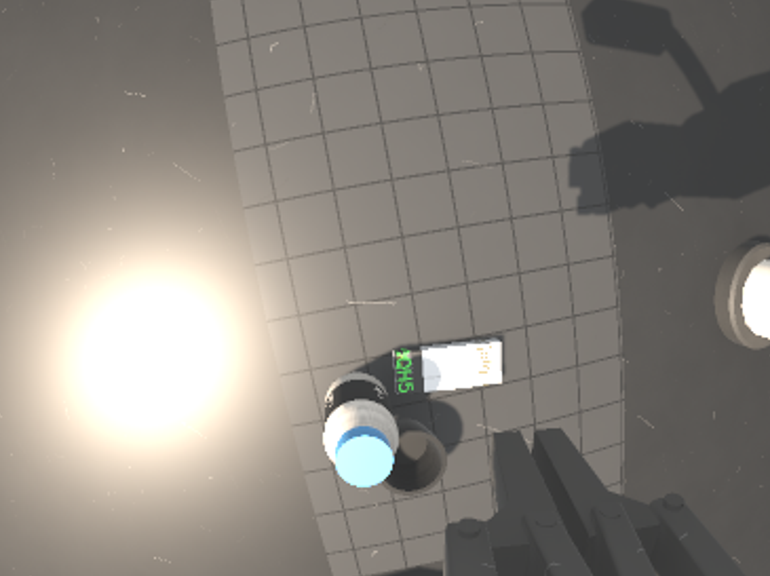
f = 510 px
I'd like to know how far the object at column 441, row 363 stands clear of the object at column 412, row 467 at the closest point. about 19 millimeters
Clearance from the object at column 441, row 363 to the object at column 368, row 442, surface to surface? about 6 millimeters
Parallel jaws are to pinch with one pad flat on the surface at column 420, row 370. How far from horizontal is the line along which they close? about 90 degrees
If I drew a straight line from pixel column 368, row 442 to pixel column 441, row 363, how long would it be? about 97 millimeters
